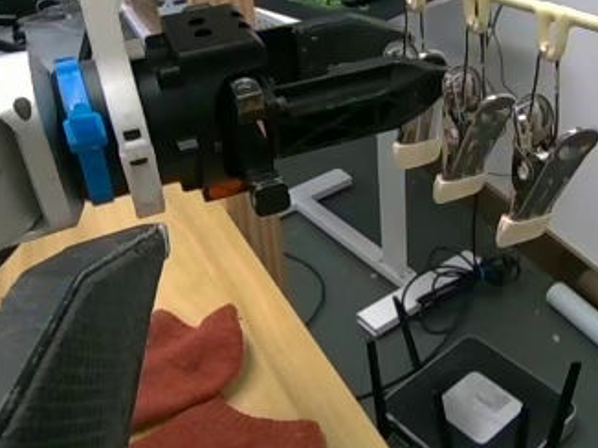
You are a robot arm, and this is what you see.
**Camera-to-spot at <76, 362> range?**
3.0 inches

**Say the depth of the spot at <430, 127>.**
10.8 inches

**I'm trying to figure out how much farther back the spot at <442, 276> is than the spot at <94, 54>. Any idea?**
48.0 inches

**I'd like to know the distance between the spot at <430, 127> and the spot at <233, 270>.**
10.9 inches

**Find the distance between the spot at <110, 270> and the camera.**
3.4 inches

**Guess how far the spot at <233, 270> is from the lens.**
20.6 inches

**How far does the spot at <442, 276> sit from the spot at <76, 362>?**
55.2 inches

